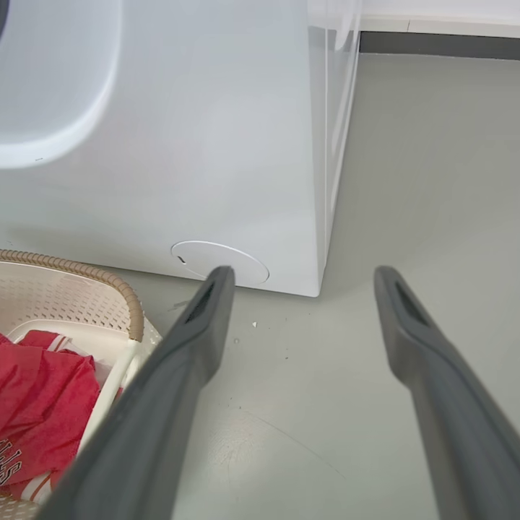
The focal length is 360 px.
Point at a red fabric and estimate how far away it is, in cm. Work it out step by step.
Pixel: (6, 434)
Opposite edges: (2, 491), (13, 344)
Size in pixels = √((13 - 2)² + (491 - 344)²) = 147 px
Actual size ≈ 14.7 cm
Distance = focal length × actual size / size in pixels = 360 × 14.7 / 147 = 36.0 cm
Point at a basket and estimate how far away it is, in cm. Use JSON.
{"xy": [9, 291], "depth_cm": 42.4}
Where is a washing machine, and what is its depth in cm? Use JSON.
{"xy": [106, 132], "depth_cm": 24.5}
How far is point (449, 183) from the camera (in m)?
0.561
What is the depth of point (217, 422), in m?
0.410
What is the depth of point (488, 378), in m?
0.414
